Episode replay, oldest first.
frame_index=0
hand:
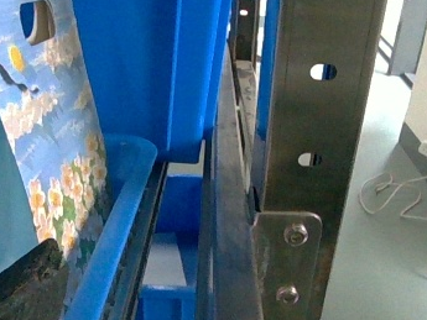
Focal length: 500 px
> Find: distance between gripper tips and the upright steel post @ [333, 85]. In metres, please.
0.155
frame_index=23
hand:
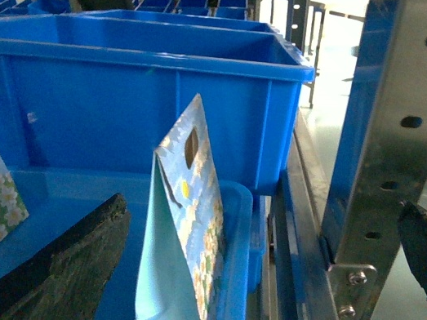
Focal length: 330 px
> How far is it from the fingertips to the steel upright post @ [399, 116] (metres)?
0.131
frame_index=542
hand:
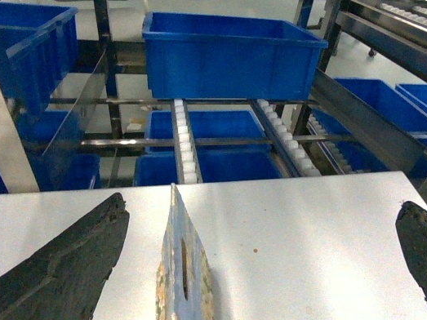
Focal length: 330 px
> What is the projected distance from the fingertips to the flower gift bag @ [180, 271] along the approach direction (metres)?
0.069
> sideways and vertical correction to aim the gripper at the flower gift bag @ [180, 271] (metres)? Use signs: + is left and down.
[0.047, 0.126]
